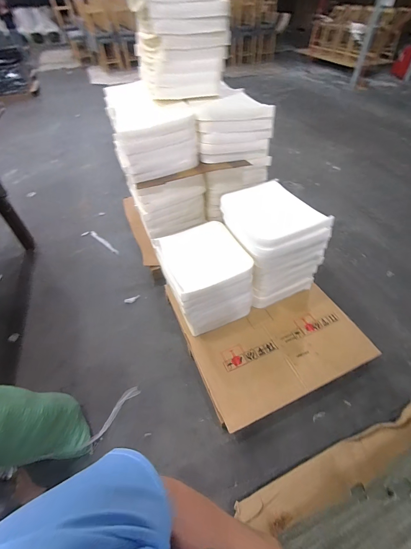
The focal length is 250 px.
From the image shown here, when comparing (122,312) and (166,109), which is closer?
(166,109)

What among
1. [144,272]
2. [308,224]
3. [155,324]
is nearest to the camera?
[308,224]

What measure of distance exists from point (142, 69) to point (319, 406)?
2.252 metres

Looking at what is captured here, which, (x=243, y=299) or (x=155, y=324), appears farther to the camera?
(x=155, y=324)

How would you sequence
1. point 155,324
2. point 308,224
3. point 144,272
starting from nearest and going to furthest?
1. point 308,224
2. point 155,324
3. point 144,272

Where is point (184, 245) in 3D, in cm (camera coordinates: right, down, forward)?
(-12.0, -16.2, 143.3)

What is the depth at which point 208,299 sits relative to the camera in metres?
1.293

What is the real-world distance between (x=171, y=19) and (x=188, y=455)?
211.4 cm

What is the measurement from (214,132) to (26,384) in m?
1.805

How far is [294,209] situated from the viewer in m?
1.305

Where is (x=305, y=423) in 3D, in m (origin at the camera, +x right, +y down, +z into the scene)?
(0.513, 0.759, 1.295)

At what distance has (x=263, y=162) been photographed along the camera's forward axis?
160.2cm

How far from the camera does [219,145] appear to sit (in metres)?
1.464

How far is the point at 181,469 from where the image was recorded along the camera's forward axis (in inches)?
47.44

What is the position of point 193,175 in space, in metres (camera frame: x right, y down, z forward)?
(-0.073, -0.600, 1.541)

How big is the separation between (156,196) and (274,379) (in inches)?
48.53

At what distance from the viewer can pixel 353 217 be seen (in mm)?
2373

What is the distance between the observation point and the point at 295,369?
52.79 inches

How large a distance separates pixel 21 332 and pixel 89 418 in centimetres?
82.9

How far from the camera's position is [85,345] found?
1.652 metres

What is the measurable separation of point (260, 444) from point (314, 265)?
99.9 cm

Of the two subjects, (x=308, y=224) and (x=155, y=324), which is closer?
(x=308, y=224)

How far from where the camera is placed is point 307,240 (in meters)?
1.302
